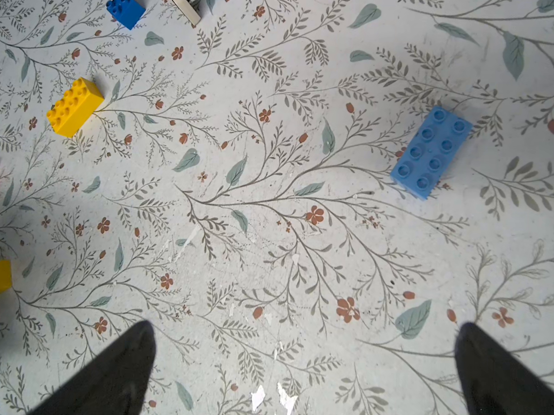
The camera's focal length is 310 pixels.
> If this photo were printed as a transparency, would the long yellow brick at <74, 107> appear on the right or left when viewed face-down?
right
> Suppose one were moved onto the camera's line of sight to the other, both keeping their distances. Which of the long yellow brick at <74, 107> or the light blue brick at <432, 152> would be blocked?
the long yellow brick
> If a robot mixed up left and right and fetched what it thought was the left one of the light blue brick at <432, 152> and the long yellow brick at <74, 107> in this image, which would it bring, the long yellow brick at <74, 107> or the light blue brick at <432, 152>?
the light blue brick
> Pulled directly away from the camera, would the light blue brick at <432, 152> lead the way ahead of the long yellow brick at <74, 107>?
no
